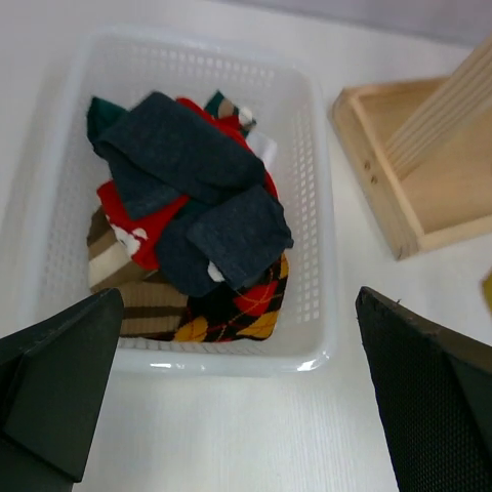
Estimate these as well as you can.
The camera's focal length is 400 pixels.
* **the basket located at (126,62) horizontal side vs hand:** Left.
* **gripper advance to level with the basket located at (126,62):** 14.0 inches.
